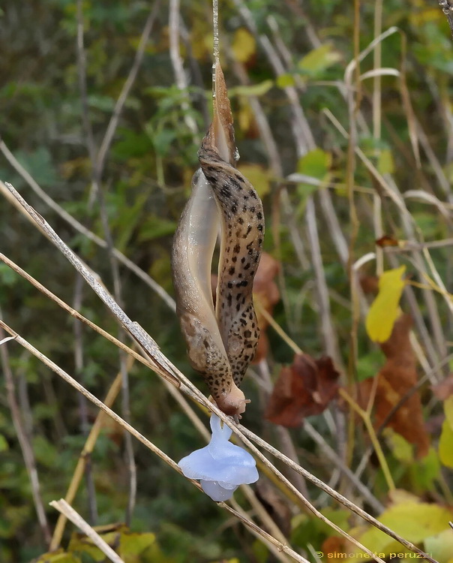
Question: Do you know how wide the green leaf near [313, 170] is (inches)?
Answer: Something like 0.6 inches.

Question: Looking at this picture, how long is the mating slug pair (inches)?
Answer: Estimated 4.5 inches.

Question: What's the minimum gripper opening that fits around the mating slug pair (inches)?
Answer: About 1.1 inches.

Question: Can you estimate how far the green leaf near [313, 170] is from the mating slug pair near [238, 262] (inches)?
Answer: That's roughly 7.6 inches.

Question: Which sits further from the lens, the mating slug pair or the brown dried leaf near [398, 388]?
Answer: The brown dried leaf, I'd say.

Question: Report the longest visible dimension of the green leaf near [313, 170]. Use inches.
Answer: It comes to about 1.3 inches.

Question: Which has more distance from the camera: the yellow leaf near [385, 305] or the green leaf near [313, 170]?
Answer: The green leaf is further away.

